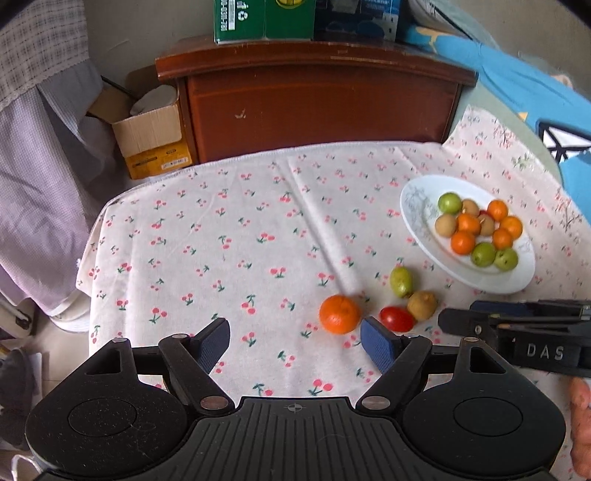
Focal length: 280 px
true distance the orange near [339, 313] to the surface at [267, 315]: 6.0cm
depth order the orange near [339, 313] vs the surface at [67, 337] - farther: the surface at [67, 337]
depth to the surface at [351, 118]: 36.7cm
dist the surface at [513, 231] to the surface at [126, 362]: 39.3cm
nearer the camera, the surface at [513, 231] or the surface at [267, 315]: the surface at [267, 315]
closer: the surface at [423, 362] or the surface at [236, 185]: the surface at [423, 362]
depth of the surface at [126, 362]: 7.2cm
